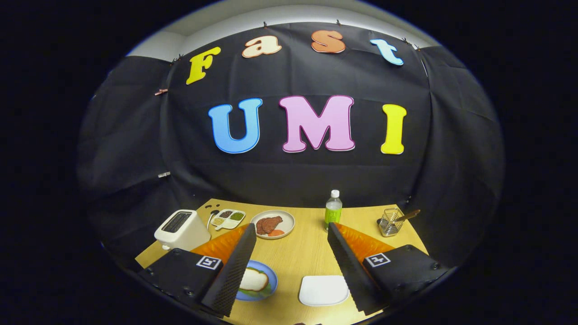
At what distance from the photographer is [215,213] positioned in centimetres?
71.6

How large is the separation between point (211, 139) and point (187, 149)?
258 millimetres

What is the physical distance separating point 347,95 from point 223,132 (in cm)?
66.7

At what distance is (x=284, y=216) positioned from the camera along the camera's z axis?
0.657 meters

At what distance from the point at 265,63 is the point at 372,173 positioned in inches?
33.02

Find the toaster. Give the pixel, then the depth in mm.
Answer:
[181, 229], 342 mm

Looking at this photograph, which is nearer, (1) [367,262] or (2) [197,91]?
(1) [367,262]

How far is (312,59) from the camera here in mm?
516

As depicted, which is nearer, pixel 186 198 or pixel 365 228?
pixel 365 228

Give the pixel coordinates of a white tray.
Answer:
(323, 290)

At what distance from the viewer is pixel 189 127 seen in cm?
76.7

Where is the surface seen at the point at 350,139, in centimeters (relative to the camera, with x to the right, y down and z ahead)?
(26.4, -15.4, 63.1)

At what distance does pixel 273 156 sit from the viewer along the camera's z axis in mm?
725

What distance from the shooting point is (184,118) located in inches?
29.70

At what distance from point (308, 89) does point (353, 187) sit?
0.589 m

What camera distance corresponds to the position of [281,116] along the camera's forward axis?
64.6 cm

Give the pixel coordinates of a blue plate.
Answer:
(273, 281)

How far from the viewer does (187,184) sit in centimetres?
90.9

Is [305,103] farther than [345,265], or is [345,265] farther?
[305,103]

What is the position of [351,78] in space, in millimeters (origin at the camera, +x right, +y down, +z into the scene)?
(272, -481, 525)
